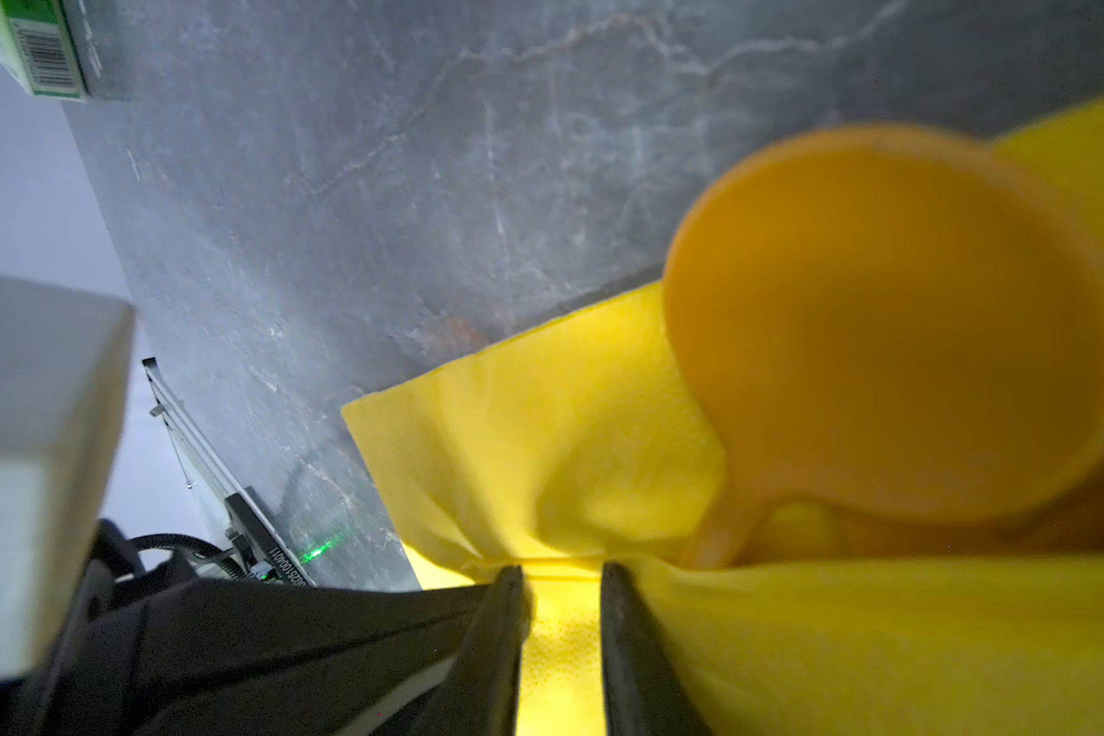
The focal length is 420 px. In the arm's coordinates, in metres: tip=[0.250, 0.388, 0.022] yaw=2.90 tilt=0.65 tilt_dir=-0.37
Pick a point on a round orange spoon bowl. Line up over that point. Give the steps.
Round orange spoon bowl: pixel (904, 328)
Spot straight below the gripper: (571, 570)
Gap right in the picture ≈ 0.046 m
Gap up in the picture ≈ 0.067 m
Picture right, in the arm's axes = (cos(yaw), sin(yaw)) = (cos(2.90), sin(2.90)) = (-0.971, 0.239)
Picture up, in the arm's axes = (-sin(yaw), cos(yaw)) = (-0.239, -0.971)
Move = gap right × picture right + gap up × picture up = 0.046 × (-0.971, 0.239) + 0.067 × (-0.239, -0.971) = (-0.061, -0.054) m
Target = tip + move = (0.250, 0.388) + (-0.061, -0.054) = (0.189, 0.334) m
Length of the move = √((-0.061)² + (-0.054)²) = 0.081 m
Lined up before the move (within 0.02 m)? 0.081 ≥ 0.02, so no
